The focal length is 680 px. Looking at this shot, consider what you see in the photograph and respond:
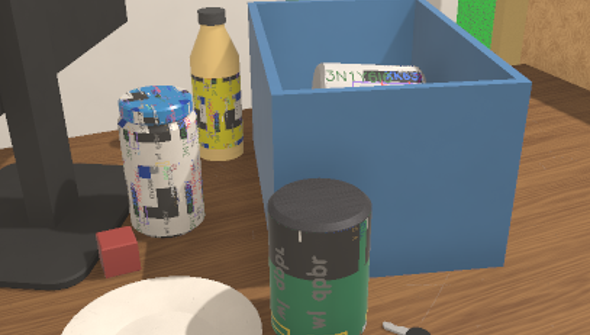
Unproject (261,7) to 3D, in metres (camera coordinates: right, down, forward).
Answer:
(-0.036, -0.177, 0.759)

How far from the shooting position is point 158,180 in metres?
0.608

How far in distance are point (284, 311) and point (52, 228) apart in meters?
0.270

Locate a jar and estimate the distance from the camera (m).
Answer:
(161, 160), 0.600 m

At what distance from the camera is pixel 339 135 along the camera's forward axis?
51.7 cm

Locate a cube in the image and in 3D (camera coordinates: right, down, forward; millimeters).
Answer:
(118,251), at (-149, 71, 577)

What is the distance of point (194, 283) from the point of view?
554 millimetres

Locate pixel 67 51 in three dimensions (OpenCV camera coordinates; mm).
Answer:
(-234, -119, 710)

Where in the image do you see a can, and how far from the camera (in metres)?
(319, 263), 0.459 metres

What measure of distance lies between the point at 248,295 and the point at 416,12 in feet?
1.296

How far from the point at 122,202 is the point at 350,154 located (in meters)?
0.271

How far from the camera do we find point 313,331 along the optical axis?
0.485 metres

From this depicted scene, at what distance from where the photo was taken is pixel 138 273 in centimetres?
59.1

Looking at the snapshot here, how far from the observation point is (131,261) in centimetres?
58.6

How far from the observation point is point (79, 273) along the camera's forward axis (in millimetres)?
576

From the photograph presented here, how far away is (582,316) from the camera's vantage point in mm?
530

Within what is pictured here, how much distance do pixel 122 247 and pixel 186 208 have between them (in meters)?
0.076
